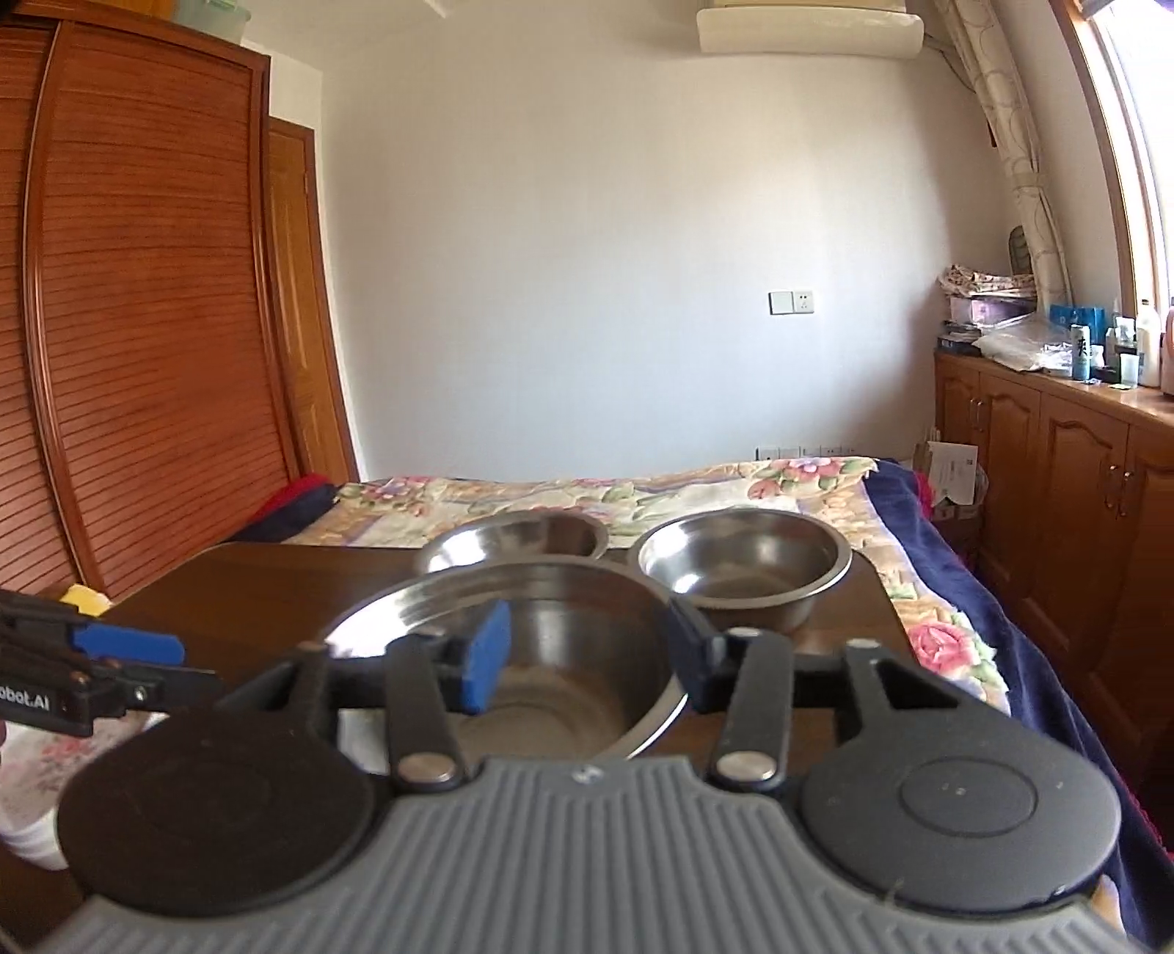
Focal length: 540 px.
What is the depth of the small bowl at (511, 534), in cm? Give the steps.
Actual span ≈ 13.2 cm
Edge pixels: (424, 546), (606, 530)
Apparent span = √((606 - 424)² + (546 - 530)²) = 183 px
Distance = focal length · actual span / apparent span = 540 · 13.2 / 183 = 39.0 cm
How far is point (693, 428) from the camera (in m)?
2.088
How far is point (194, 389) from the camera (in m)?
0.992
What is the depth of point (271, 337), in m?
1.224
